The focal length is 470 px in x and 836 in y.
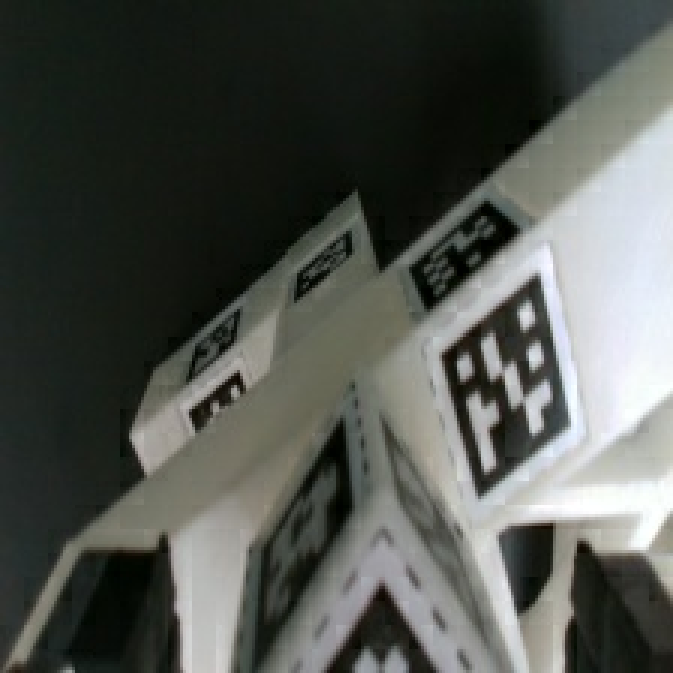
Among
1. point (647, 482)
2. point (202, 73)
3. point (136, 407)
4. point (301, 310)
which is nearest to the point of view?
point (647, 482)

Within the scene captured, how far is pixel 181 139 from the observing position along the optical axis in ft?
0.578

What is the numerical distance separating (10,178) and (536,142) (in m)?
0.180

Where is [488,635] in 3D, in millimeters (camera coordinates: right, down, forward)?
(21, 25, 68)

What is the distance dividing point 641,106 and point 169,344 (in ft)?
0.533

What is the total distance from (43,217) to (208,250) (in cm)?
6.1

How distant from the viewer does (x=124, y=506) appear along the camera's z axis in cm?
11.7

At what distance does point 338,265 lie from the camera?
141 millimetres

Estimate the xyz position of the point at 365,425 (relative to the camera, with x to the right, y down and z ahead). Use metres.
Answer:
(0.004, 0.008, 0.072)

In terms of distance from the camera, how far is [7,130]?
173 mm

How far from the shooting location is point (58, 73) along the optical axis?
170mm

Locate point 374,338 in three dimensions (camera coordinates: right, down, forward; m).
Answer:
(0.007, 0.001, 0.096)

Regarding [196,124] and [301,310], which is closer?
[301,310]

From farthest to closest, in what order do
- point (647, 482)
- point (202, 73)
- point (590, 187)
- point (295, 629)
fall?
point (202, 73), point (647, 482), point (590, 187), point (295, 629)

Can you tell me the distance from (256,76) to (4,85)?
0.296ft

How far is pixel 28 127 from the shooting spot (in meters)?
0.173

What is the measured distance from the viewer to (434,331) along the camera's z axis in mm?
88

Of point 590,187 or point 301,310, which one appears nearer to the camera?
point 590,187

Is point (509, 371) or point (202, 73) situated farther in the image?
point (202, 73)

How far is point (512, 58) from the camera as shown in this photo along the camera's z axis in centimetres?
17.6

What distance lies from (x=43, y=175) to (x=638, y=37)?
0.732ft

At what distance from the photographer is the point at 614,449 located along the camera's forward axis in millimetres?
113

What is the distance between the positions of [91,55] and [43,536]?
0.116 metres
